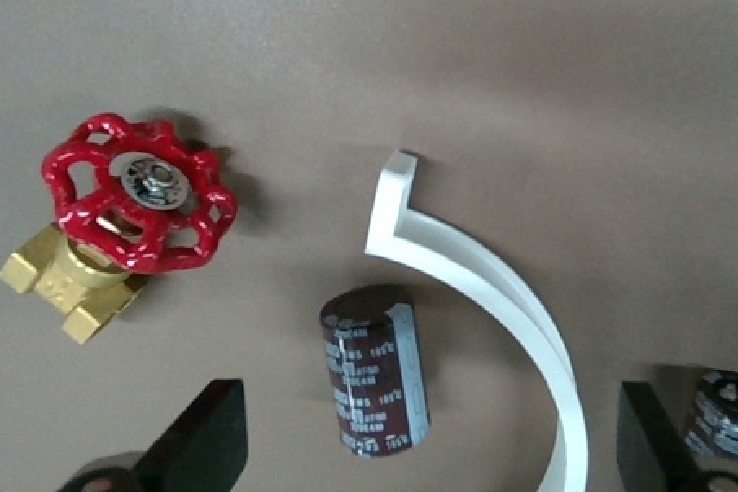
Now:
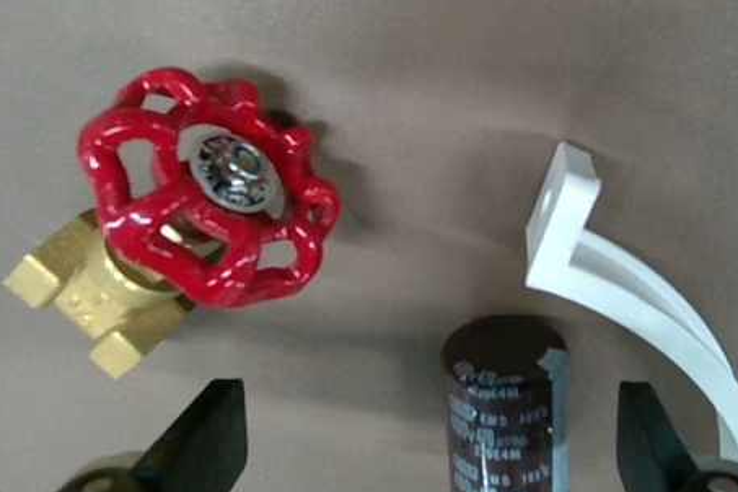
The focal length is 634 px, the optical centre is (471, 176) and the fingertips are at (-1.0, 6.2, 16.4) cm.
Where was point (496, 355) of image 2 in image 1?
[357, 310]
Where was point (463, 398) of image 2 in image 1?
[332, 341]
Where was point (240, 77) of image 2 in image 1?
[162, 117]
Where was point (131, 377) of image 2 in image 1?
[92, 342]
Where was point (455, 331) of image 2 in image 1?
[334, 297]
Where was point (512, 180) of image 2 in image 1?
[366, 180]
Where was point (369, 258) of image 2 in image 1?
[269, 246]
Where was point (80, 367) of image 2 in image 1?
[55, 336]
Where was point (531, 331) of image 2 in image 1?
[389, 294]
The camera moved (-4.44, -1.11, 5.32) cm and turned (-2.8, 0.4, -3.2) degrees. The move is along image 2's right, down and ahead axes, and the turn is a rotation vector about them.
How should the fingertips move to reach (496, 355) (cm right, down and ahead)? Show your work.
Match in image 1: (357, 310)
Lens distortion: small
Corrected for the turn = (357, 310) rotated by (2.8, -0.4, 3.2) degrees = (347, 271)
Disparity in x = 347 - 496 = -149 px
Pixels from centre = 347 - 471 = -124 px
Depth = (focal length × move right - pixels from centre × move ahead) / disparity = (634 × (-4.44) - (-124) × 5.32) / (-149) = (-2814.96 - (-659.68)) / (-149) = -2155.28 / (-149) = 14.5 cm
Right of the camera = (x - centre x) × depth / focal length = (496 - 471) × 14.5 / 634 = 0.6 cm
Down from the camera = (y - centre y) × depth / focal length = (355 - 176) × 14.5 / 634 = 4.1 cm
Offset = (right, down, depth) - fingertips = (0.6, 4.1, 14.5) - (-1.0, 6.2, 16.4) = (1.6, -2.1, -1.9) cm
Is that point where the fingertips would close? no
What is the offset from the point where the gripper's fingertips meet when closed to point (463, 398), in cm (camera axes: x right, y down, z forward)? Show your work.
Match in image 1: (332, 341)
Lens distortion: small
Corrected for the turn = (332, 341) rotated by (2.8, -0.4, 3.2) degrees = (321, 301)
Disparity in x = 321 - 463 = -142 px
Pixels from centre = 321 - 471 = -150 px
Depth = (focal length × move right - pixels from centre × move ahead) / disparity = (634 × (-4.44) - (-150) × 5.32) / (-142) = (-2814.96 - (-798)) / (-142) = -2016.96 / (-142) = 14.2 cm
Right of the camera = (x - centre x) × depth / focal length = (463 - 471) × 14.2 / 634 = -0.2 cm
Down from the camera = (y - centre y) × depth / focal length = (398 - 176) × 14.2 / 634 = 5.0 cm
Offset = (right, down, depth) - fingertips = (-0.2, 5.0, 14.2) - (-1.0, 6.2, 16.4) = (0.8, -1.2, -2.2) cm
Is that point where the fingertips would close? maybe
